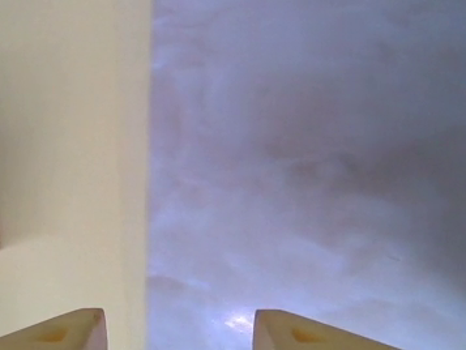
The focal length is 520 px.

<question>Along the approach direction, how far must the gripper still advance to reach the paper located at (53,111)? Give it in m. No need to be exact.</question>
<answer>Something like 0.10 meters.</answer>
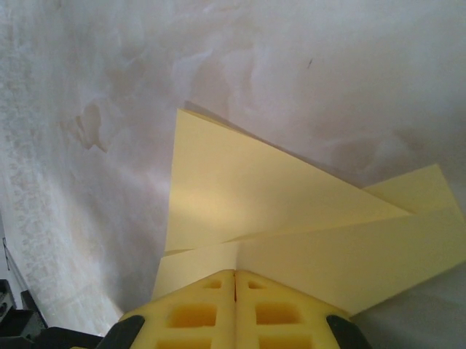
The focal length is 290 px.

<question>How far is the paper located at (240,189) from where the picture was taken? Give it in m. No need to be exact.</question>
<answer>I'd estimate 0.09 meters.</answer>
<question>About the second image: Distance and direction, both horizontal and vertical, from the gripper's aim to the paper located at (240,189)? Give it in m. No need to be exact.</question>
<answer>You'd go 0.00 meters right and 0.03 meters up.</answer>
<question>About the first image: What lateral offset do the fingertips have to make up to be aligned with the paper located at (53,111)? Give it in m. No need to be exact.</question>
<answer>0.04 meters left, more or less.</answer>
